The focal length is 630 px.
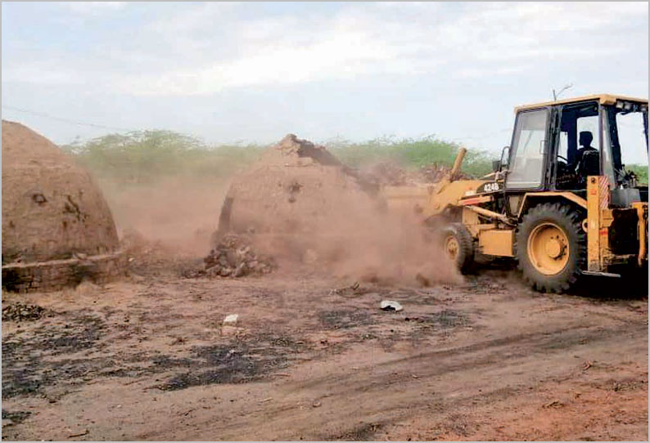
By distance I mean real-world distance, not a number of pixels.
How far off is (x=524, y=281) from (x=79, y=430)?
8.95 m

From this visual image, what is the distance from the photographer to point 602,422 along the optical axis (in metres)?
4.94

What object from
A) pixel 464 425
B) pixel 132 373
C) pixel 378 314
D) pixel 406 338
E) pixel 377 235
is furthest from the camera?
pixel 377 235

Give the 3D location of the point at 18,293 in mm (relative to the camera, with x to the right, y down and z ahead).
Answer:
(-5094, 1204, 10492)

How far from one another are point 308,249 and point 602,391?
8.57 m

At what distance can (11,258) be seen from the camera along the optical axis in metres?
10.6

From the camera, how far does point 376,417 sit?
5.17 meters

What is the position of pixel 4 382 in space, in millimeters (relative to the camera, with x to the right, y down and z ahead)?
(-3243, 1636, 6391)

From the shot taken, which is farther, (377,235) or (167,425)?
(377,235)

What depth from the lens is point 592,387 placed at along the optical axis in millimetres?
5898

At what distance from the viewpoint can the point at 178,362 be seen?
6926 millimetres

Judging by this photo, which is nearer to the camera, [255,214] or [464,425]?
[464,425]

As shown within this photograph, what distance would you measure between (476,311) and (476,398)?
3954mm

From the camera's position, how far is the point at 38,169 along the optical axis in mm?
11422

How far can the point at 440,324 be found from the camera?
337 inches

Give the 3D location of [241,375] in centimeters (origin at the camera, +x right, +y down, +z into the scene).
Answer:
(-84, 157, 641)

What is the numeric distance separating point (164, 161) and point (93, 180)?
14359 mm

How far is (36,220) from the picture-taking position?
35.8 ft

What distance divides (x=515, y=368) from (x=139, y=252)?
1204 cm

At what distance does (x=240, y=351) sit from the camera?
7.32 meters

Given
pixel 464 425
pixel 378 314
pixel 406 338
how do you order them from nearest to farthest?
1. pixel 464 425
2. pixel 406 338
3. pixel 378 314

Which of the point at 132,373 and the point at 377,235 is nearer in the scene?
the point at 132,373

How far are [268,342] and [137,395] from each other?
6.99 ft
